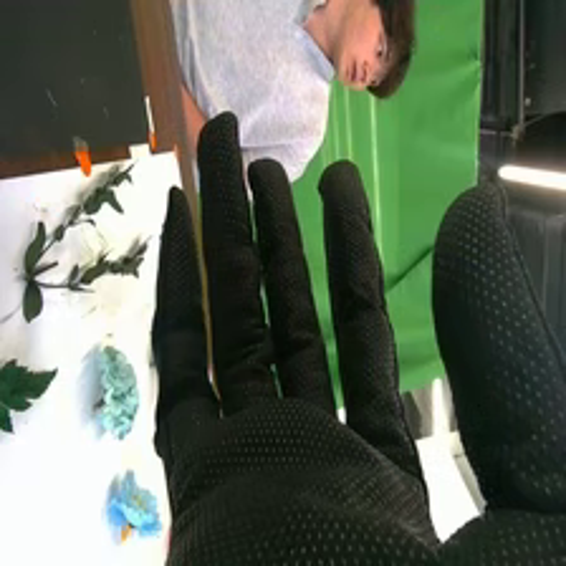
Determine whether the pale-green flower @ (117, 392) is positioned at a distance of less than 50 centimetres from the camera. Yep
Straight-line distance, the blue flower @ (132, 506) to the cropped leaf @ (18, 387)? About 10 centimetres.
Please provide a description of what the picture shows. A black, dotted-textured hand with extended fingers is in the foreground, with artificial-looking flowers and leafy sprigs on a white surface to the left, and a person in a light shirt in front of a green backdrop, all seen sideways.
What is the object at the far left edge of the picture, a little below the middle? A dark green leaf
Please determine how far apart the pale-green flower @ (117, 392) and the spot at (56, 332) are. Approximately 5 centimetres.
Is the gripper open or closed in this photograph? The gripper is open, with its digits extended.
I want the one farther from the camera, the cropped leaf @ (18, 387) or the blue flower @ (132, 506). the blue flower
